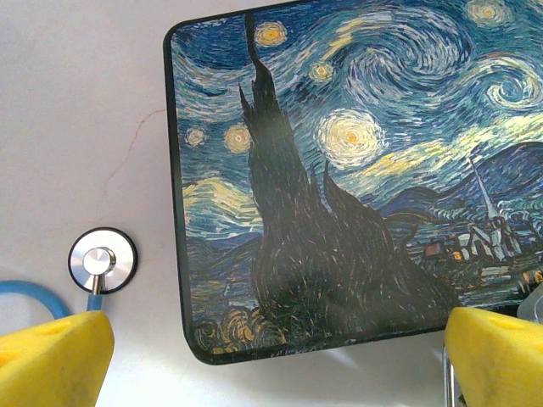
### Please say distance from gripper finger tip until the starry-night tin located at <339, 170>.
That's about 8.4 cm.

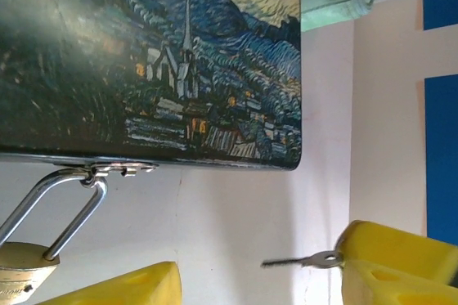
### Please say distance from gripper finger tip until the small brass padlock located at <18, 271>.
That's about 9.5 cm.

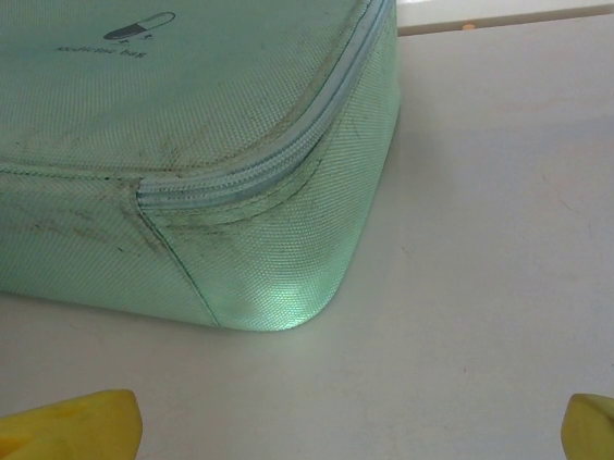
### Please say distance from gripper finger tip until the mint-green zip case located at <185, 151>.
That's about 9.3 cm.

